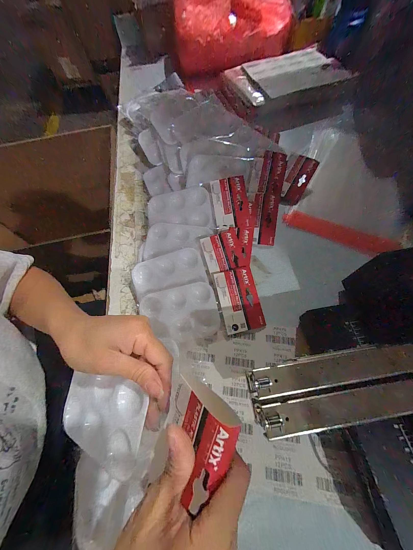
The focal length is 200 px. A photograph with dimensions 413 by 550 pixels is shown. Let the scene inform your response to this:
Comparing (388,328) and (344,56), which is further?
(344,56)

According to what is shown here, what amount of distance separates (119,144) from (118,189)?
16.8 centimetres

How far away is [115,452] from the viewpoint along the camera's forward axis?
178 millimetres

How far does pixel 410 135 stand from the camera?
359mm

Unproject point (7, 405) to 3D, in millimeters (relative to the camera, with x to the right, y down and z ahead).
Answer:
(-227, 149, 224)

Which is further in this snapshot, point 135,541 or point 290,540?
point 290,540

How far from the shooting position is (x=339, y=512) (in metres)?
0.222

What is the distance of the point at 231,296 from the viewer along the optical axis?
12.68 inches

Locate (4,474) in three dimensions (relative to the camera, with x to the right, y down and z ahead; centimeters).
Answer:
(-18.9, 18.7, 18.4)

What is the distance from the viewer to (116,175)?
499 millimetres

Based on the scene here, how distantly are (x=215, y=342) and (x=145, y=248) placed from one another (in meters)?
0.212

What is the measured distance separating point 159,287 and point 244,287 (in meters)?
0.143

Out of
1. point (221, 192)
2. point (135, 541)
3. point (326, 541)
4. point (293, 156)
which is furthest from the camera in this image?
point (293, 156)

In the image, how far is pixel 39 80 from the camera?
46.3cm

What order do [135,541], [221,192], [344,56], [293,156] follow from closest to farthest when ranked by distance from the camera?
[135,541] → [221,192] → [293,156] → [344,56]

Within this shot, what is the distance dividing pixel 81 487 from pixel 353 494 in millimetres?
303

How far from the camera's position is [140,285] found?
13.24 inches

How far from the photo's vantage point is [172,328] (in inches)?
12.33

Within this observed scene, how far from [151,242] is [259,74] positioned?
0.556 metres

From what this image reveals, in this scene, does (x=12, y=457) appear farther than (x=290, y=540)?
No

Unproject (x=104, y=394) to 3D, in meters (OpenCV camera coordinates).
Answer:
(-0.108, 0.127, 0.208)

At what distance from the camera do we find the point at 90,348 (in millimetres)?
168

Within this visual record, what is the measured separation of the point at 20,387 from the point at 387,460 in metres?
0.429
